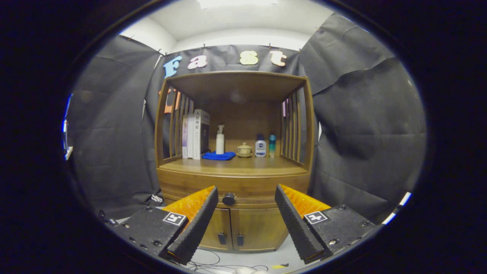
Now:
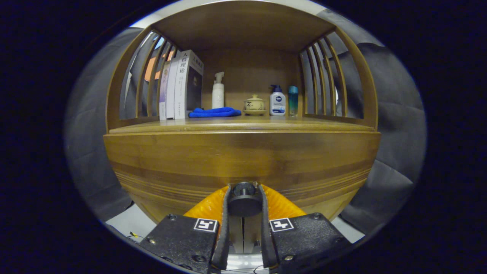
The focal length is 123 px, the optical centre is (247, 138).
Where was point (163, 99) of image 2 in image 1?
[185, 145]
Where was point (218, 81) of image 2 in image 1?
[220, 132]
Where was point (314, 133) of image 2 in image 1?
[254, 177]
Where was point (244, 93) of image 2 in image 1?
[238, 139]
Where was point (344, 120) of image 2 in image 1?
[296, 163]
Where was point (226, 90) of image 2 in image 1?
[225, 138]
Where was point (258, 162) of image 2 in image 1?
[233, 186]
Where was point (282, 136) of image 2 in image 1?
[241, 178]
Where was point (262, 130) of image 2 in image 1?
[234, 176]
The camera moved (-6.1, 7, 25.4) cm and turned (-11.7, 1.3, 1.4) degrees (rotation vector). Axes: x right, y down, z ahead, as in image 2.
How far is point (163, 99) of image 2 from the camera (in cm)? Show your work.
In image 1: (185, 145)
Lens distortion: too large to triangulate
Depth: about 30.0 cm
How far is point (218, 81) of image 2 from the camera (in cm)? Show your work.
In image 1: (220, 132)
Lens distortion: too large to triangulate
Depth: about 41.7 cm
